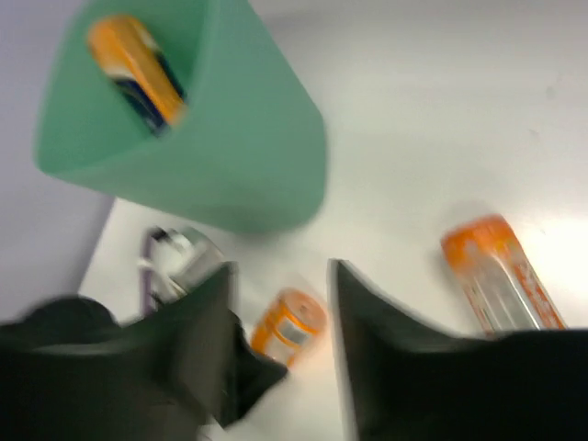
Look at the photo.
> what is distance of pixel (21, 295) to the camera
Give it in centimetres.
60.7 cm
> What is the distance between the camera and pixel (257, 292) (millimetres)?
480 mm
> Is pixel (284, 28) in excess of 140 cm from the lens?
nope
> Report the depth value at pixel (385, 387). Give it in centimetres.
6.1 cm
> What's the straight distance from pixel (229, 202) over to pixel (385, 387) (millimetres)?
313 mm
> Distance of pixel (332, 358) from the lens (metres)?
0.409 m
